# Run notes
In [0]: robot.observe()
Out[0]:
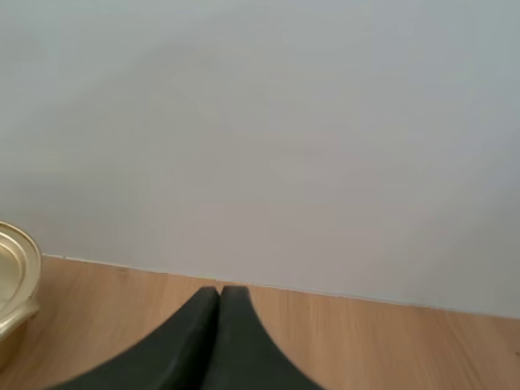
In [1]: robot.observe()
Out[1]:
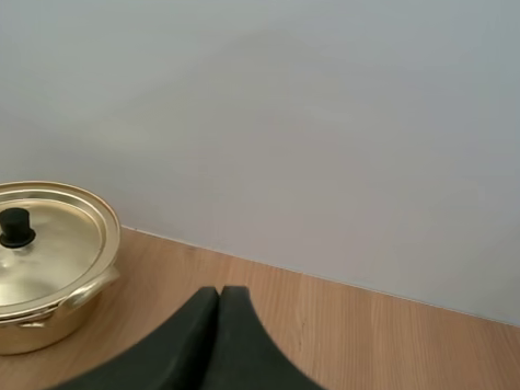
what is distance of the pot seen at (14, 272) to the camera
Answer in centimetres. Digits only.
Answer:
33.9
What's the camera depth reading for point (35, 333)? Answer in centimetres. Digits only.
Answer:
34.3
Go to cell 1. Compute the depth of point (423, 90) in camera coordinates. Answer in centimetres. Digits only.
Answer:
35.5
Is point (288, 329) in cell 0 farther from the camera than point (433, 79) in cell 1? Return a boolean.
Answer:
true
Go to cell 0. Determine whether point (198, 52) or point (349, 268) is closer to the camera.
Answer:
point (198, 52)
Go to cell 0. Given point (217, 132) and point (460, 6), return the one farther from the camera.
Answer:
point (217, 132)
